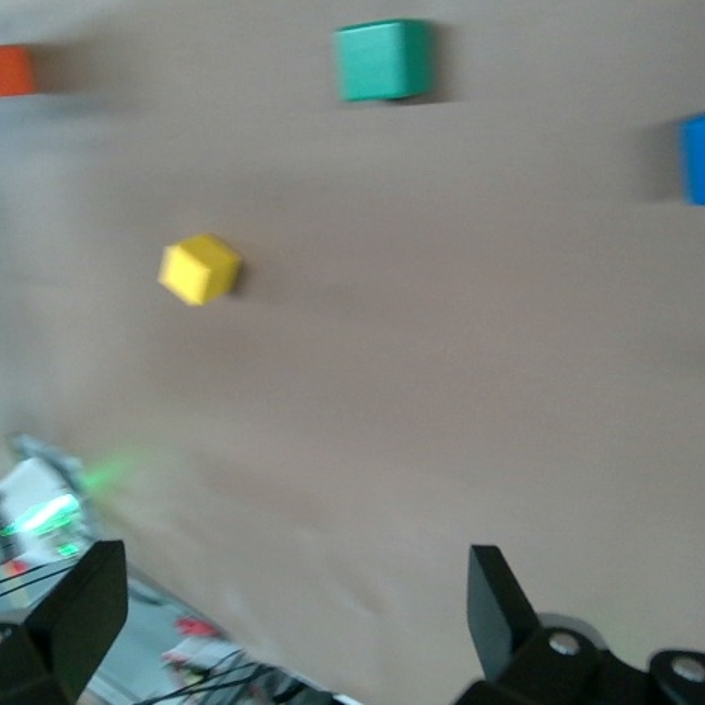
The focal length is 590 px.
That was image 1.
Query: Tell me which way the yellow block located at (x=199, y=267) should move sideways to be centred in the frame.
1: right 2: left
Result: 1
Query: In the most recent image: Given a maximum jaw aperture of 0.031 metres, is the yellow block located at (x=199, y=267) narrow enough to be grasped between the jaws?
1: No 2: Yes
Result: 1
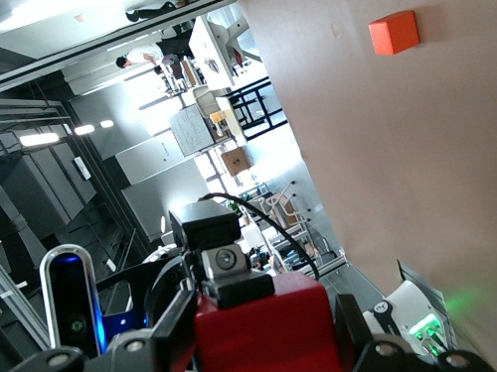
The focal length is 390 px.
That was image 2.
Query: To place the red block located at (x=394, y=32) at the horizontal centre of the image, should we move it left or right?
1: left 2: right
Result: 1
